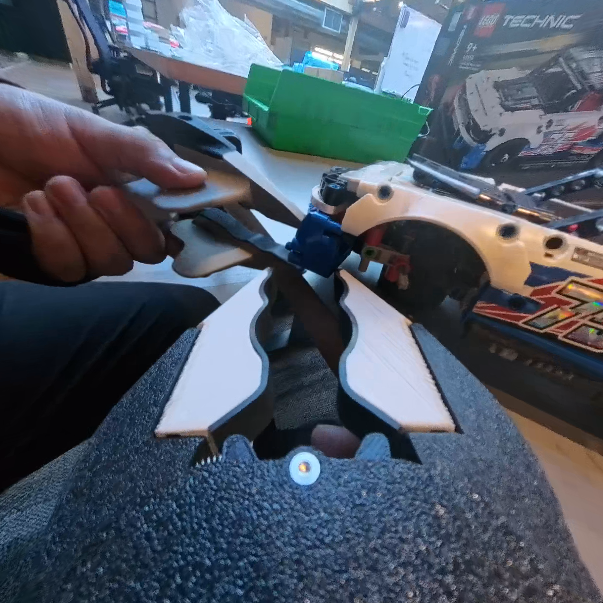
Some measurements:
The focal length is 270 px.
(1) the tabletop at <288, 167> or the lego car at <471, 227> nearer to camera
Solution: The lego car
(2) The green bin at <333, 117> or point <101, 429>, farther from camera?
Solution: The green bin at <333, 117>
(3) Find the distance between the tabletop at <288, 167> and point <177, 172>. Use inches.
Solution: 10.5 inches
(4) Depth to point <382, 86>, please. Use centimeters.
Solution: 269.7 centimeters
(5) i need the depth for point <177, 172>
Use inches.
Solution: 5.4 inches
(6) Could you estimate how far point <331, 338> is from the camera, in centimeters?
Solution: 14.8 centimeters
